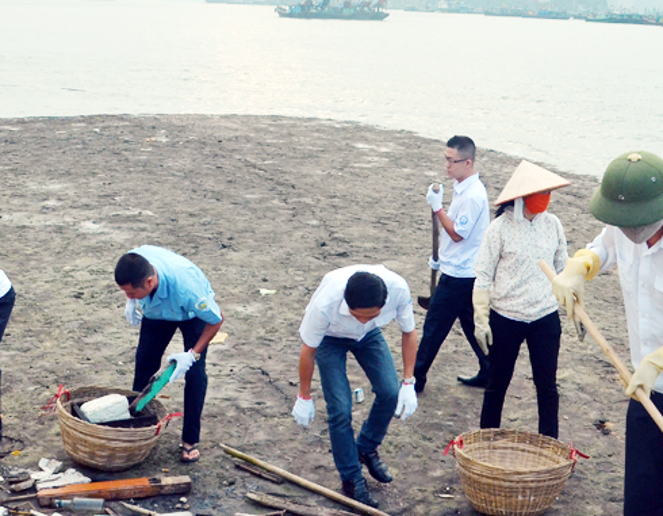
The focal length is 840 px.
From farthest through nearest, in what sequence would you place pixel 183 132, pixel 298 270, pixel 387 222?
pixel 183 132 > pixel 387 222 > pixel 298 270

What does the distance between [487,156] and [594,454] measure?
1362 cm

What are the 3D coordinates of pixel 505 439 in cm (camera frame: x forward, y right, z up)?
(565, 114, -119)

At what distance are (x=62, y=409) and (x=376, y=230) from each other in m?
7.33

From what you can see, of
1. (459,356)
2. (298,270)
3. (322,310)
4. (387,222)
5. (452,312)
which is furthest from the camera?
(387,222)

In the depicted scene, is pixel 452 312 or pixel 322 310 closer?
pixel 322 310

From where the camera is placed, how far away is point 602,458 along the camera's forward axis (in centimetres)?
623

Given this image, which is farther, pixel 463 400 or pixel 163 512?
pixel 463 400

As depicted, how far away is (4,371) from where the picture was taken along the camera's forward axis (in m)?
6.88

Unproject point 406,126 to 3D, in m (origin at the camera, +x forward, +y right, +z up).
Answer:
(28.85, 2.48, 4.40)

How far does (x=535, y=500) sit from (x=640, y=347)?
154cm

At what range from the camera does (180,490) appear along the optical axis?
536 cm

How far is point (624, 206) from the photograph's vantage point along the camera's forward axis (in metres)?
3.73

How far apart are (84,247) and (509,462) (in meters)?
6.61

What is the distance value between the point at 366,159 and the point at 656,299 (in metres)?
13.9

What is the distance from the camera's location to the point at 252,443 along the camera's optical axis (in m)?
6.10

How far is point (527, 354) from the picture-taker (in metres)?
8.23

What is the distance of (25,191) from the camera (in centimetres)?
1317

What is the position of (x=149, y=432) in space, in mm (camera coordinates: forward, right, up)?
(5355, -1178, -1131)

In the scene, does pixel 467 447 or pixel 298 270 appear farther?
pixel 298 270

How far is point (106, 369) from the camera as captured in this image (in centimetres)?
709

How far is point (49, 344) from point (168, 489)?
2.75 metres

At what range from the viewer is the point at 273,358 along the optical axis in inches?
301
